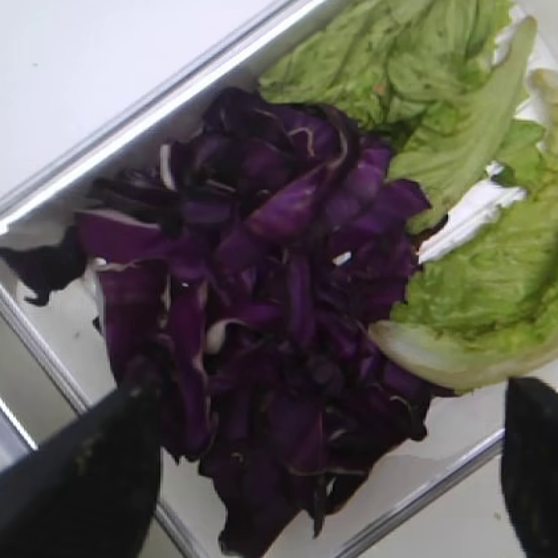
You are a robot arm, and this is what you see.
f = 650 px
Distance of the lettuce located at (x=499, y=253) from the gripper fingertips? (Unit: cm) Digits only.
11
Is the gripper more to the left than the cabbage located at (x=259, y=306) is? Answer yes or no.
no
